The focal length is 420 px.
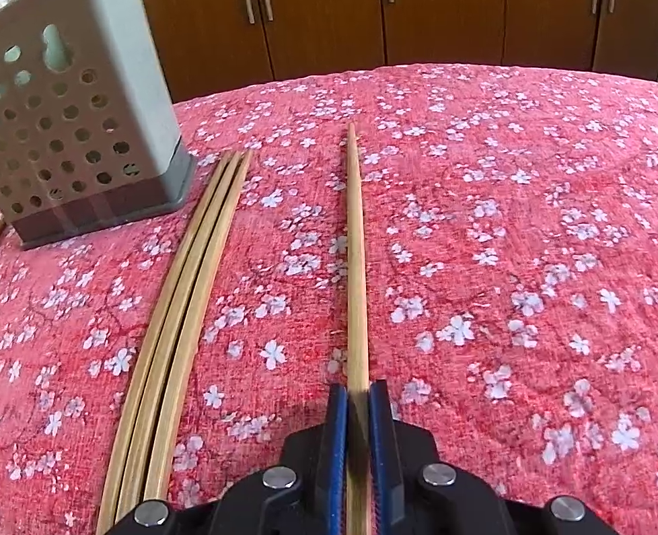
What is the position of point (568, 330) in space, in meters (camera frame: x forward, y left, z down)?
(0.131, -0.086, 0.022)

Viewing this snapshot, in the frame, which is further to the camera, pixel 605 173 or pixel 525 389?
pixel 605 173

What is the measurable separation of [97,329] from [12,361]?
0.185ft

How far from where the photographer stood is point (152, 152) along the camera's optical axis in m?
0.19

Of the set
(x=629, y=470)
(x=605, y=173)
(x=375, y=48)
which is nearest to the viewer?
(x=629, y=470)

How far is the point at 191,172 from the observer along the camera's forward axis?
0.23 metres

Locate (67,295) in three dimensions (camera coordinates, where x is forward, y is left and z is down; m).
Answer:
(0.181, 0.133, 0.012)

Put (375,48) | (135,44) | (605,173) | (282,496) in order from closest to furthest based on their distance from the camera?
(282,496), (135,44), (605,173), (375,48)

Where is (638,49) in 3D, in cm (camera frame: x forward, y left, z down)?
(111.8, -117.8, -88.5)

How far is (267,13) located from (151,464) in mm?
1336

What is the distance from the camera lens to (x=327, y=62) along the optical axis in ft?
4.15

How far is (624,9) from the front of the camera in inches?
39.72

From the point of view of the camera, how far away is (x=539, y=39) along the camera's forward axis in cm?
116.4

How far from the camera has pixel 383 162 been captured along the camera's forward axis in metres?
0.22

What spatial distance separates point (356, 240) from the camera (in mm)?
174

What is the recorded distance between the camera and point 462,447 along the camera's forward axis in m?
0.11

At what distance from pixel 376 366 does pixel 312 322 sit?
0.099 feet

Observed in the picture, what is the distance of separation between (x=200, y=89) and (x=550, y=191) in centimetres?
137.4

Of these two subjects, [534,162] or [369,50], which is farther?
[369,50]

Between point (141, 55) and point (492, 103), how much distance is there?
0.22m

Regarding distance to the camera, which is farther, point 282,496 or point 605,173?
point 605,173

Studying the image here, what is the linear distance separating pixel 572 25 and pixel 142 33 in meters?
1.52

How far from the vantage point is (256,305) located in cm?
16.0
